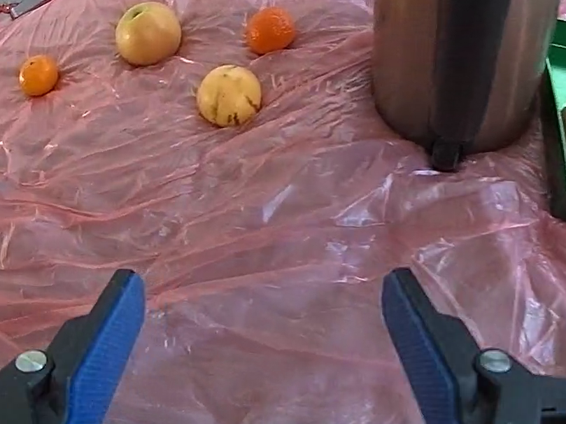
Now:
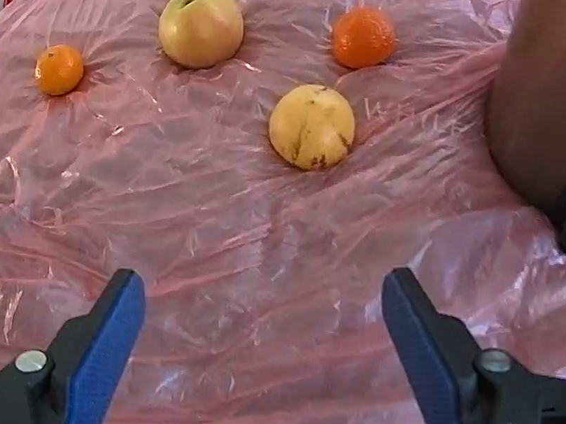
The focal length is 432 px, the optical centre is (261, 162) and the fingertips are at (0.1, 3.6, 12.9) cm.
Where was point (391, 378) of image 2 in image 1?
[285, 257]
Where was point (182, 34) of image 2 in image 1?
[132, 39]
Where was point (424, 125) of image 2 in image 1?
[317, 89]
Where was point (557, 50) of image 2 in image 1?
[401, 20]
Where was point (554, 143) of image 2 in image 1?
[413, 89]
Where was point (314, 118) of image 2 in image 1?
[226, 87]
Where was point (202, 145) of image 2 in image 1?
[148, 116]
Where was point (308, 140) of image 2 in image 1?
[223, 103]
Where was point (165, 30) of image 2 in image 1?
[120, 38]
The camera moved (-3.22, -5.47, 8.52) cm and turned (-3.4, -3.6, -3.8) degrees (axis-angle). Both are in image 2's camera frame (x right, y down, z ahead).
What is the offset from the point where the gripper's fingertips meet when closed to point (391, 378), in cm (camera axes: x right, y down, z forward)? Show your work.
Match in image 1: (285, 257)
Lens distortion: too large to triangulate
Estimated depth ~ 17.1 cm
Right of the camera ~ 5.8 cm
Down from the camera ~ 9.7 cm
Offset = (right, down, depth) - fingertips = (5.8, 9.7, 17.1) - (0.1, 3.6, 12.9) = (5.7, 6.1, 4.2) cm
Would closing now pinch that exact spot? no
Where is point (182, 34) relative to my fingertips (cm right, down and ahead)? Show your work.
Match in image 1: (132, 39)
Lens distortion: too large to triangulate
Estimated depth ~ 31.1 cm
Right of the camera ~ -6.0 cm
Down from the camera ~ -9.6 cm
Offset = (right, down, depth) - fingertips = (-6.0, -9.6, 31.1) - (0.1, 3.6, 12.9) = (-6.1, -13.2, 18.2) cm
Would closing now pinch that exact spot? no
